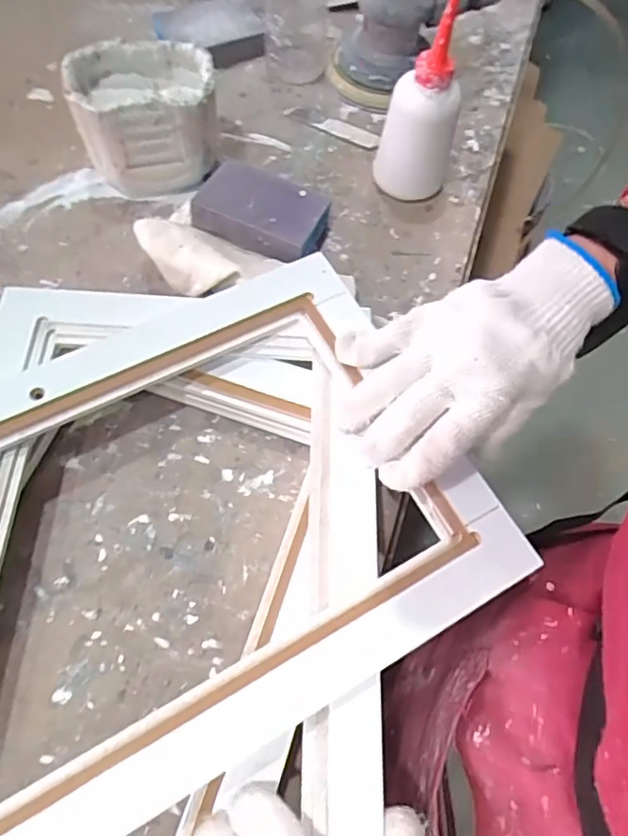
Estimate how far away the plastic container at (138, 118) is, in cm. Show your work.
Edge pixels: (141, 40), (140, 198)
Physical size ~ 13.6 cm
Size in pixels = sqrt((141 - 140)**2 + (198 - 40)**2) = 158 px
Focal length ~ 570 px
Depth = focal length * physical size / size in pixels = 570 * 13.6 / 158 = 49.1 cm
